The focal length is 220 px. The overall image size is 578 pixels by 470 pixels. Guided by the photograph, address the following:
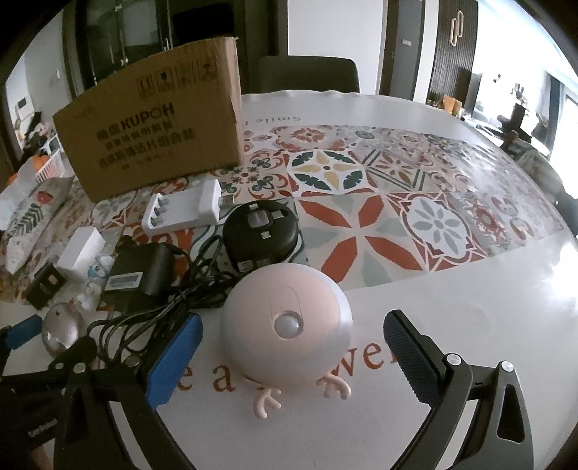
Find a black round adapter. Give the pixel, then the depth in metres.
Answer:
(260, 231), 0.142 metres

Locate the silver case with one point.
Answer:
(61, 329)

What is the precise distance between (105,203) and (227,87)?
216 mm

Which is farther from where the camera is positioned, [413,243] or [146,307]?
[413,243]

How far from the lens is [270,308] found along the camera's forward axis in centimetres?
10.2

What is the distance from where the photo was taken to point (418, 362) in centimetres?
6.9

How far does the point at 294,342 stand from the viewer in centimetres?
9.2

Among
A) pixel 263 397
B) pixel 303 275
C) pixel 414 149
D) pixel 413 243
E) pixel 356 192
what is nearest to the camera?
pixel 263 397

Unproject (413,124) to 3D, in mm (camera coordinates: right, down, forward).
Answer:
(256, -264, 368)

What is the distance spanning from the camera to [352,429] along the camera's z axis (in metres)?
0.089

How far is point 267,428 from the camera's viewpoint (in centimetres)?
9.1

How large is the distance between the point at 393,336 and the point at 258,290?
0.234 feet

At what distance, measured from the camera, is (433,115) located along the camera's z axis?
17.78 inches

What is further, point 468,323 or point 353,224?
point 353,224

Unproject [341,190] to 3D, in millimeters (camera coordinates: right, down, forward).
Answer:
(47, -57, 209)

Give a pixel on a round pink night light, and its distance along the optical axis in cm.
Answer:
[289, 322], 9.7 cm

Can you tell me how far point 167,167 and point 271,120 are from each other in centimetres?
21.1

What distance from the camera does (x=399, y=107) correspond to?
1.469ft

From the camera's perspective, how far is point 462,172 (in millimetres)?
253

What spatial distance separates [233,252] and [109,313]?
11.9 centimetres
